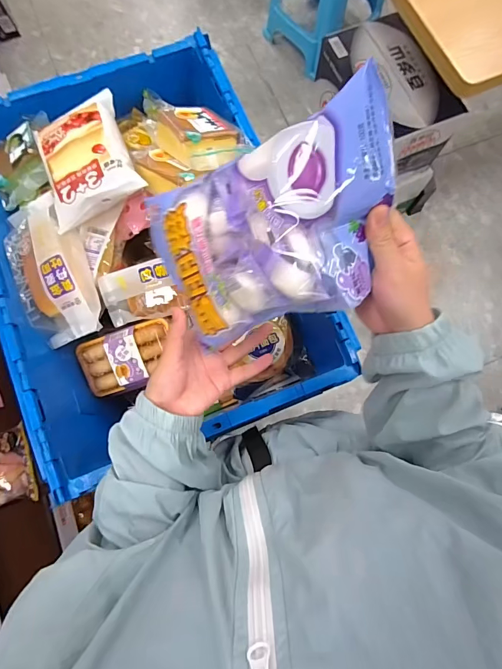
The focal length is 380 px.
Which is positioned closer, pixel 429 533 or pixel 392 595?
pixel 392 595

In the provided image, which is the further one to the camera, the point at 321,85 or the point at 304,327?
the point at 321,85

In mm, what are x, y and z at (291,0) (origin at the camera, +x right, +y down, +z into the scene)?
(193, -1573, 1798)

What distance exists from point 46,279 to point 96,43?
184.0cm

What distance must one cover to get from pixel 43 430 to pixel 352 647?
42.0 centimetres

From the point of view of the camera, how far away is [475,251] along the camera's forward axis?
1513 millimetres

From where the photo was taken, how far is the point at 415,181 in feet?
4.180

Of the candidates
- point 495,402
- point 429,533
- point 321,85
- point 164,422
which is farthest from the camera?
point 495,402

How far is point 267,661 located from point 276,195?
25.2cm

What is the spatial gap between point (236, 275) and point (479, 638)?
9.17 inches

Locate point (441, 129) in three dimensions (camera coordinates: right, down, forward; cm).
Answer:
(52.0, -56.0, 104.6)

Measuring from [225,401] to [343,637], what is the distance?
510 millimetres

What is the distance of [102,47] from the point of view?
1754mm

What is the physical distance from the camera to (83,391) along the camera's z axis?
0.603 m

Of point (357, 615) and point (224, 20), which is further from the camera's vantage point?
point (224, 20)

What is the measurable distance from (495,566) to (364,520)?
0.218ft

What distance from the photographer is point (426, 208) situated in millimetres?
1508

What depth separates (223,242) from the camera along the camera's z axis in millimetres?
304

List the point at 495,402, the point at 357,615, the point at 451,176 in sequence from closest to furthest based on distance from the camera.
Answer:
the point at 357,615 < the point at 495,402 < the point at 451,176

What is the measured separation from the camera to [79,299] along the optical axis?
526 millimetres

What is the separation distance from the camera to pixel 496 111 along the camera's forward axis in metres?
1.598

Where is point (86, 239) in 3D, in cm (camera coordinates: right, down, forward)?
(-24.4, -14.1, 56.9)

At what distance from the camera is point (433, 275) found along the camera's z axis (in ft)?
4.844
